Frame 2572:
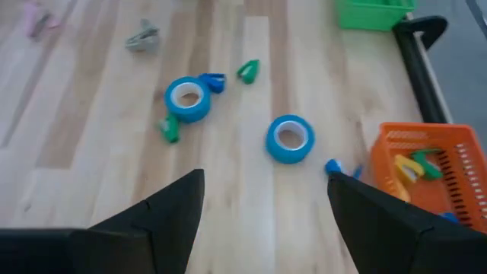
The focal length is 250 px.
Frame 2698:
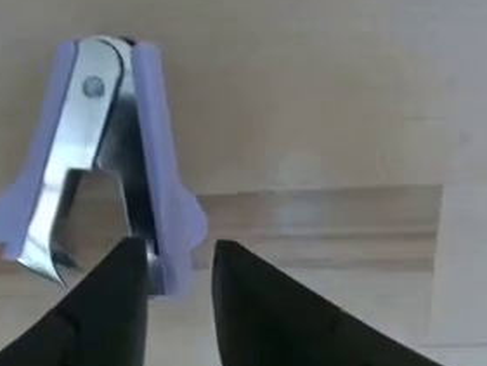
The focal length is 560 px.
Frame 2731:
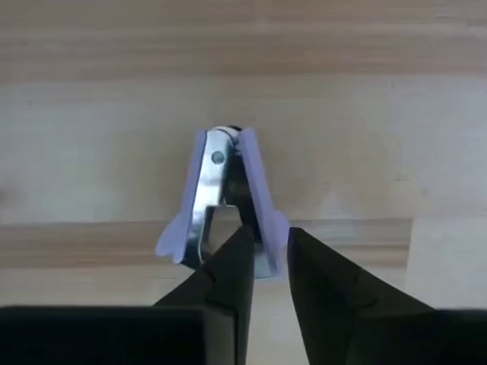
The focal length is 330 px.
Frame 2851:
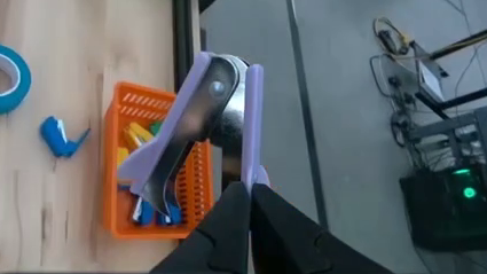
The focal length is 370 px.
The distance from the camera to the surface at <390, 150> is 267 cm.
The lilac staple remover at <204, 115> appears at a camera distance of 12 cm.
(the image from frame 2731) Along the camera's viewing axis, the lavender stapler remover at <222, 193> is 12 cm out.
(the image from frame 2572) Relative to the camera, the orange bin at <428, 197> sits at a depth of 31 cm.
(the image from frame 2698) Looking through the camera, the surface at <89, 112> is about 11 cm away.
